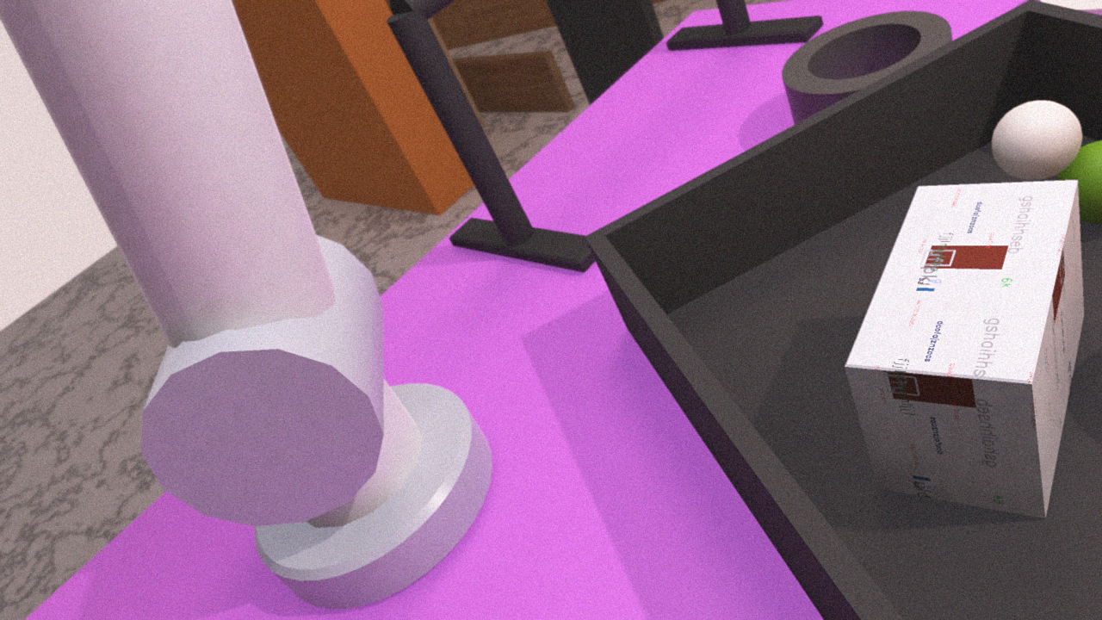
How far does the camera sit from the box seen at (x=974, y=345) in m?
0.303
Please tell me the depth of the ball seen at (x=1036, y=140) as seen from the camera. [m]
0.405
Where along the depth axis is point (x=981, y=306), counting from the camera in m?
0.316
